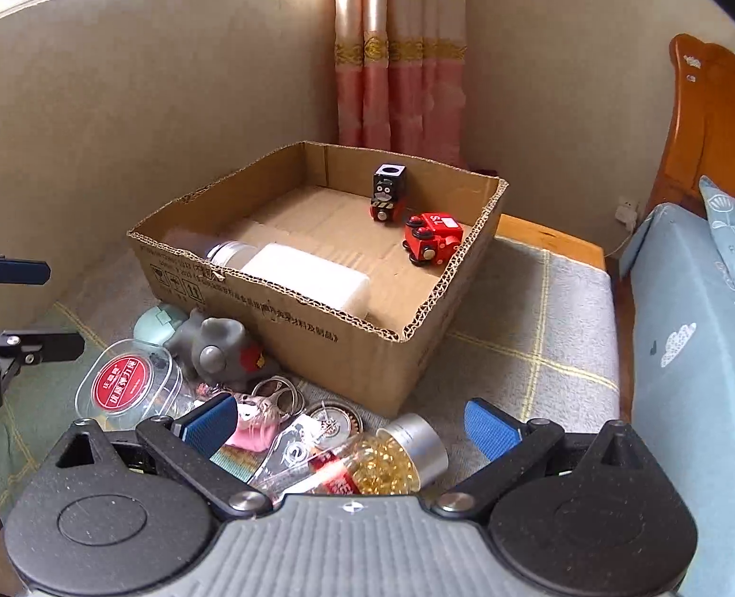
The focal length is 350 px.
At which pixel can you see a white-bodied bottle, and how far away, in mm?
(308, 279), 230 mm

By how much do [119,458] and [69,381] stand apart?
266 mm

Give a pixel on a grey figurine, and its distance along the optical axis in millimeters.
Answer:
[217,347], 198 millimeters

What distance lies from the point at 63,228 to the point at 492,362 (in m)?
0.476

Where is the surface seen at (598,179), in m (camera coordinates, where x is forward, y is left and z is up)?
(1.051, -0.854, 0.449)

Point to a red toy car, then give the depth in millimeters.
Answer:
(434,238), 291 millimeters

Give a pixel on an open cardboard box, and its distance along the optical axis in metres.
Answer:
(355, 343), 0.176 metres

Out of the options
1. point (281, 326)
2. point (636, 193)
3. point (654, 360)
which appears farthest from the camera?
point (636, 193)

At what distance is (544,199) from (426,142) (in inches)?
24.68

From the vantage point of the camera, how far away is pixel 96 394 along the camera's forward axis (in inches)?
6.91

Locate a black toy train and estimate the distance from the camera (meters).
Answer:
(388, 198), 0.343 meters

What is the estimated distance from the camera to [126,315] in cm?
28.4

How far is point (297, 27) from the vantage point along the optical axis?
0.526 meters

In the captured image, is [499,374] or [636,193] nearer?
[499,374]

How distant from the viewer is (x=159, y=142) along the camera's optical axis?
393 millimetres

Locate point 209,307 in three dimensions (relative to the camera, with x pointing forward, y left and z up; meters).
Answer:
(0.239, 0.114, -0.006)

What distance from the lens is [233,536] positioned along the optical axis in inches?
1.69

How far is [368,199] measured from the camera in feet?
1.332

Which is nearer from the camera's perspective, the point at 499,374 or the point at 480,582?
the point at 480,582

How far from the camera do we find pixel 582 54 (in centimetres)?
80.7

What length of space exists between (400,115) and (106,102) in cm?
58.8

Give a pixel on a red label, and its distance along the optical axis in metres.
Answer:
(127, 383), 0.184 metres

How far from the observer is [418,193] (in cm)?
37.7
